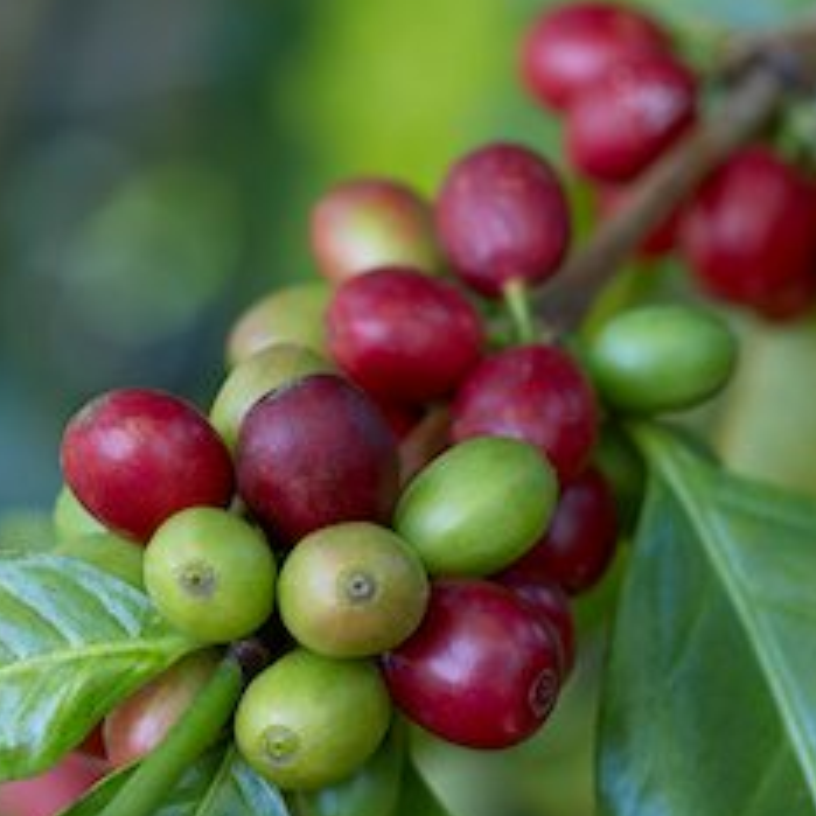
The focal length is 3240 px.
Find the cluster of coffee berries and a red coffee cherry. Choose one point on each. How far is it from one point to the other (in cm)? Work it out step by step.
Cluster of coffee berries: at (383, 488), depth ≈ 29.9 cm
Red coffee cherry: at (474, 667), depth ≈ 29.0 cm
Offset in the image plane ≈ 1.8 cm
Depth offset = 29.9 - 29.0 = 0.9 cm
Total distance = √(offset in the image plane² + depth offset²) = √(1.8² + 0.9²) = 2.0 cm
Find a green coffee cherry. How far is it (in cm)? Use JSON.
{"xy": [313, 719], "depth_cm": 28.6}
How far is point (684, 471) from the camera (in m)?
0.340
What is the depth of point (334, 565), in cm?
28.4
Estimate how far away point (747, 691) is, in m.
0.328
